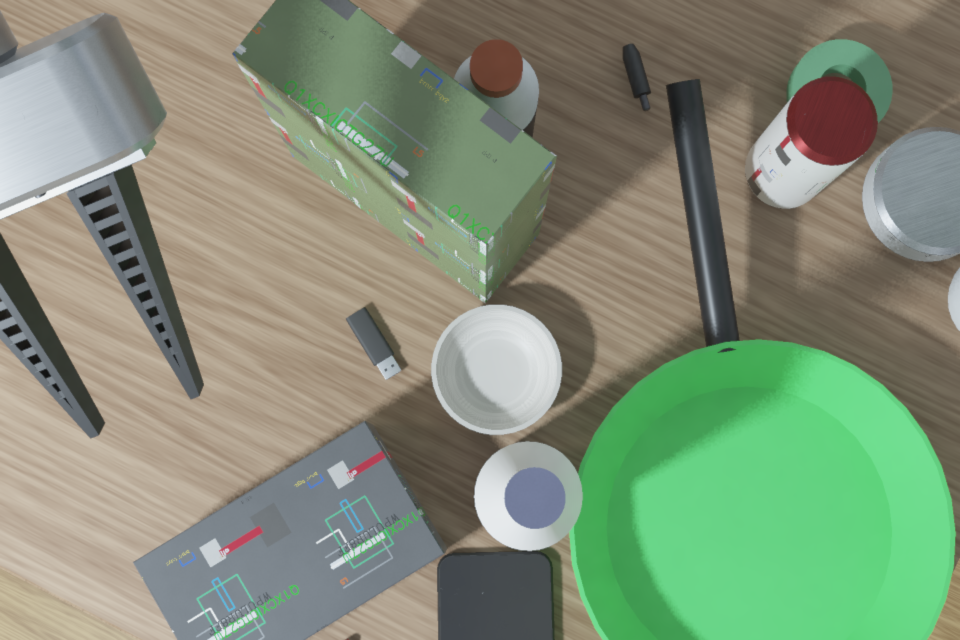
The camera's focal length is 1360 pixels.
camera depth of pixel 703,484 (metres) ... 0.888
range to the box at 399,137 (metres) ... 0.691
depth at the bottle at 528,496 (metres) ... 0.662
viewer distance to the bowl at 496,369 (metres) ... 0.897
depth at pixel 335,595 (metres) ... 0.824
